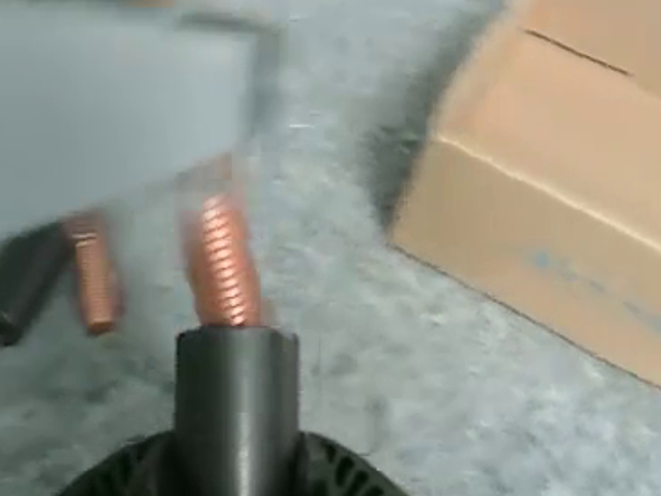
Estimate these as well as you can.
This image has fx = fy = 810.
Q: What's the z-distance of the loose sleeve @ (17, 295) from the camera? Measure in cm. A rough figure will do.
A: The image puts the loose sleeve @ (17, 295) at a depth of 22 cm.
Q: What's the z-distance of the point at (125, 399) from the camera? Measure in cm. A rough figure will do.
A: The image puts the point at (125, 399) at a depth of 22 cm.
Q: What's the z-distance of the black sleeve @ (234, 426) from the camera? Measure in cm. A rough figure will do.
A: The image puts the black sleeve @ (234, 426) at a depth of 11 cm.
